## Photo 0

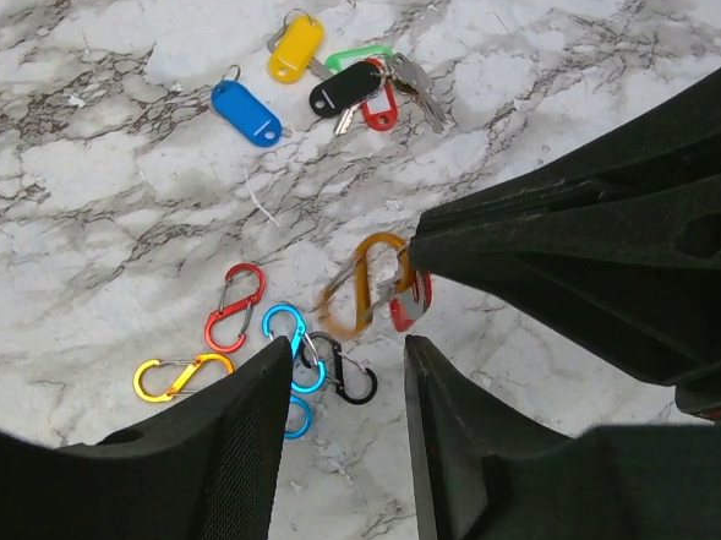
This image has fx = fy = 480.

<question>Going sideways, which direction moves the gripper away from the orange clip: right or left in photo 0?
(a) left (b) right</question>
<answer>b</answer>
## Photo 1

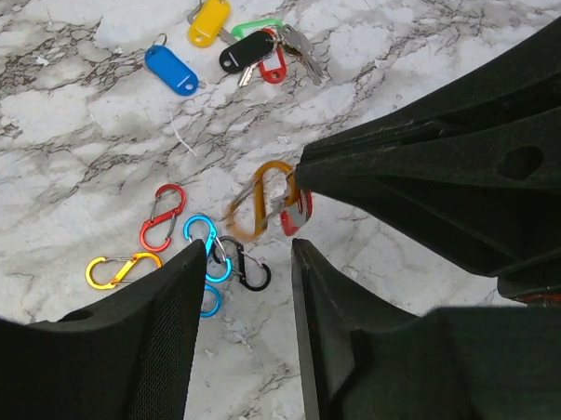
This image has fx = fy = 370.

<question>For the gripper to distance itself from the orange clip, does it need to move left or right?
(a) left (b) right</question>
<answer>b</answer>
